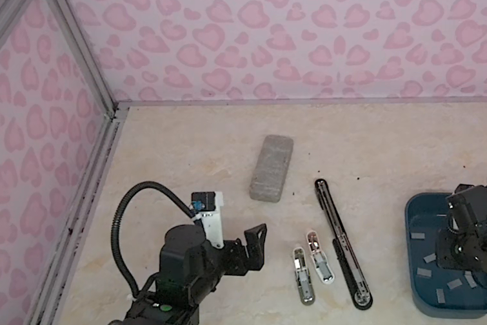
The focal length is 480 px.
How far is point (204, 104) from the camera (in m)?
1.247
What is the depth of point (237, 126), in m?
1.190
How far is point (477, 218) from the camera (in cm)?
71.5
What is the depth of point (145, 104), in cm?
125.6
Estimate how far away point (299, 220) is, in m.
1.018
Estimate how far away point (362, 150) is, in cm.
113.6
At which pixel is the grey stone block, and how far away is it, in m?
(268, 178), 1.050 m
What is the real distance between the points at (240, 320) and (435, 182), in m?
0.508
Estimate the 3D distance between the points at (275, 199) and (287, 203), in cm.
3.0
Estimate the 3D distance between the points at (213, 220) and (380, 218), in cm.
39.0
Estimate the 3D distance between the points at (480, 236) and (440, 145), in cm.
46.1
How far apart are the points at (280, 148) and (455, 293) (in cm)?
47.7
